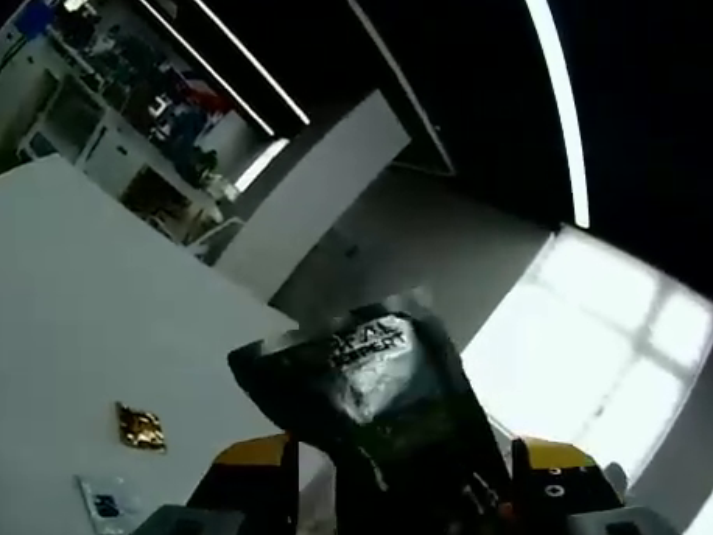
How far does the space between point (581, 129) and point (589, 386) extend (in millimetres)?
1794

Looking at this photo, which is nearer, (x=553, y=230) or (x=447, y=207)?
(x=553, y=230)

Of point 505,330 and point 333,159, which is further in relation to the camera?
point 333,159

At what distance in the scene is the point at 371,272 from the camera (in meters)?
3.451

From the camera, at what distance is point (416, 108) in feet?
9.514

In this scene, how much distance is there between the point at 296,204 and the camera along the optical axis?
297.9 centimetres

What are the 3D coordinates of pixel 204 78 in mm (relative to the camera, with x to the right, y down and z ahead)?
(-2419, -2888, 4070)

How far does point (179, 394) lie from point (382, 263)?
3074 mm

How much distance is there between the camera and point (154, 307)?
58.6 cm

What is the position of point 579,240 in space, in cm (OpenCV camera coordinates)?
(197.1, -28.1, 245.2)

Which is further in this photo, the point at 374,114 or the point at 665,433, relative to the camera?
the point at 374,114

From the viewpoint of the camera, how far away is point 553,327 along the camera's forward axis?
2.226 meters

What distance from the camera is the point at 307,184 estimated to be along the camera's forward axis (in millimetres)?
2951

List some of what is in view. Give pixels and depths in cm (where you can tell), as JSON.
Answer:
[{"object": "small white-and-blue sachet", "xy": [103, 506]}, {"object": "table", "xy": [10, 324]}, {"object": "gold sachet", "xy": [139, 426], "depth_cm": 30.3}, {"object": "black foil pouch", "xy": [375, 417]}]

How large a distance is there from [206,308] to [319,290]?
2905mm

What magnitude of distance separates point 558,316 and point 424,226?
1.686m

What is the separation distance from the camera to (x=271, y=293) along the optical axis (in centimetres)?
322.5

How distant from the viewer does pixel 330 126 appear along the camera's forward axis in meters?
2.901
